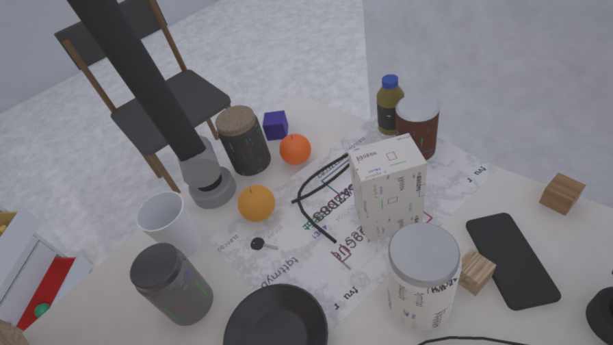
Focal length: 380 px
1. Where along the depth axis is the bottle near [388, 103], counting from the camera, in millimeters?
It's roughly 722 millimeters from the lens.
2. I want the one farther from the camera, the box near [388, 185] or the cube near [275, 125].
The farther one is the cube.
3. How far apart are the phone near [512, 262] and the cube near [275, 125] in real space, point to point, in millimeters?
It's about 498 millimeters.
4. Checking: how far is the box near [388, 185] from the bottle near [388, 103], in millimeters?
About 246 millimeters, straight-line.
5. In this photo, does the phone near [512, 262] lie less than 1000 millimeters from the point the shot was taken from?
Yes.
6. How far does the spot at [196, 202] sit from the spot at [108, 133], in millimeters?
Straight line: 2038 millimeters.
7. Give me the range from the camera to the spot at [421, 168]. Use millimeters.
Roughly 518 millimeters.
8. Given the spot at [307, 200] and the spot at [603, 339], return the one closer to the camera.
the spot at [603, 339]
